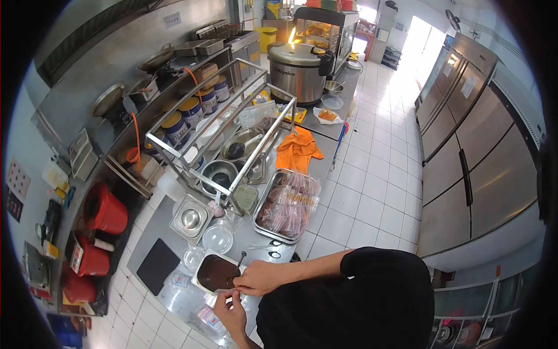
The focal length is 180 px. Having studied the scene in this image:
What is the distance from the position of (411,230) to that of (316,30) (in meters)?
2.206

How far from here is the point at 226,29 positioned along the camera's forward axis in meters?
2.010

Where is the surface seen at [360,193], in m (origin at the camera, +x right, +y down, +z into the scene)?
(0.894, 0.155, 1.795)

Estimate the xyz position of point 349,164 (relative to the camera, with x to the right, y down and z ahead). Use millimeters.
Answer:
(823, -163, 1936)

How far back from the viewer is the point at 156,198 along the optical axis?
68.28 inches

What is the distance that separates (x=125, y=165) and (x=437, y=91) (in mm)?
4441

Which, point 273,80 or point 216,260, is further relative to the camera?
point 273,80

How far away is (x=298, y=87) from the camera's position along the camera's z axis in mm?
1029

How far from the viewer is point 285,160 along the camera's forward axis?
2.910 ft

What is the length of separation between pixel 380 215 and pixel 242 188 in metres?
1.554

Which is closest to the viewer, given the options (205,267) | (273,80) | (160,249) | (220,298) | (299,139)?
(220,298)

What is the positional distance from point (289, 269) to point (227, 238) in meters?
0.386

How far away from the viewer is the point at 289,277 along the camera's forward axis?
37.9 cm

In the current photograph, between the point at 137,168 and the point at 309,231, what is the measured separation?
2020mm

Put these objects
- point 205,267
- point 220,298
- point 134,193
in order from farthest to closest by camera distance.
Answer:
point 134,193
point 205,267
point 220,298

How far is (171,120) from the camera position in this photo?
72.59 inches

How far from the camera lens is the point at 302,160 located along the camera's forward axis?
2.906ft

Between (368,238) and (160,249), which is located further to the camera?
(368,238)

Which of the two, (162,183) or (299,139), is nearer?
(162,183)

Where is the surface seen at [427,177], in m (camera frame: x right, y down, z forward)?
(1.596, -0.013, 1.408)

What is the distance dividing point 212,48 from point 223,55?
0.783 ft

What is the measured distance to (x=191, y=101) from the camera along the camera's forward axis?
1.920m

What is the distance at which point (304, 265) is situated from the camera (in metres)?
0.405
